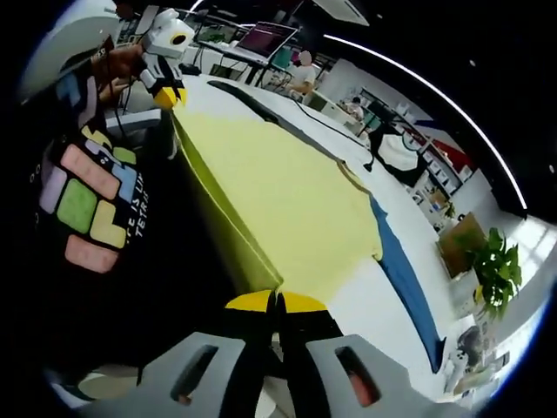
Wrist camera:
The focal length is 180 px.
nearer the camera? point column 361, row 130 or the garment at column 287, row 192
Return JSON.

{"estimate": "garment at column 287, row 192"}

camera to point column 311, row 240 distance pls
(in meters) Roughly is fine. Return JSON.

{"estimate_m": 0.21}

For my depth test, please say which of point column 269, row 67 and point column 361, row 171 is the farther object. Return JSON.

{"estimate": "point column 269, row 67"}

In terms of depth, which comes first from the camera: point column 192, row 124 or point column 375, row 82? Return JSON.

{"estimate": "point column 192, row 124"}

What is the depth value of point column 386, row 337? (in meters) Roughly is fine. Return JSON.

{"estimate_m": 0.16}

